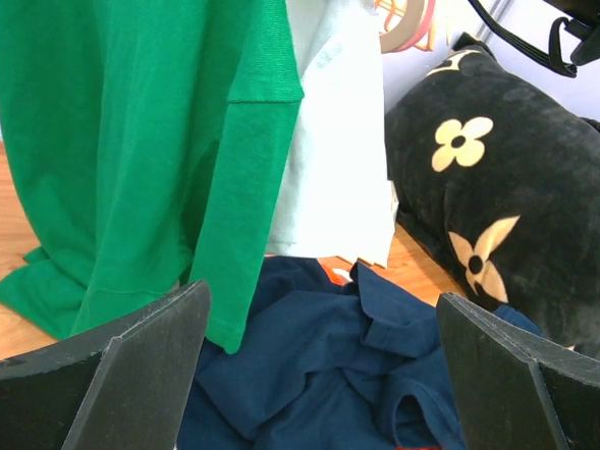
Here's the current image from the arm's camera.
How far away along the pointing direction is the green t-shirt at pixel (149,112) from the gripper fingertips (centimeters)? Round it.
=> Around 12cm forward.
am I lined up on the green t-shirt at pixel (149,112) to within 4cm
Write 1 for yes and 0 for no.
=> 0
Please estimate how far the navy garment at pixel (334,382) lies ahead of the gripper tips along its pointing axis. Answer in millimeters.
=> About 40mm along the axis.
